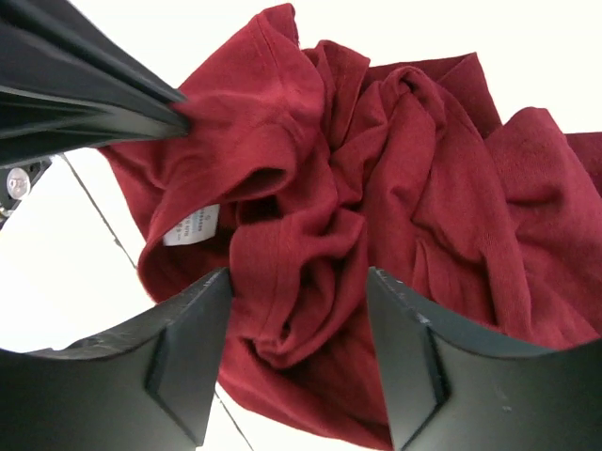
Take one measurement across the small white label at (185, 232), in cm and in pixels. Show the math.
Real size ≈ 2.8 cm
Opposite edges: (164, 244), (217, 217)
Apparent size = sqrt((217 - 164)^2 + (244 - 217)^2) = 59 px
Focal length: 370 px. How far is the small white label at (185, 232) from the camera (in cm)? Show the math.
Distance = focal length * real size / apparent size = 370 * 2.8 / 59 = 17.6 cm
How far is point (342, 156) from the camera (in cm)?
19.2
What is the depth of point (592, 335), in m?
0.155
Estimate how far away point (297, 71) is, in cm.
18.4
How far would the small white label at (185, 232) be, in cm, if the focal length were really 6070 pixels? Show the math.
Distance = focal length * real size / apparent size = 6070 * 2.8 / 59 = 288.1 cm
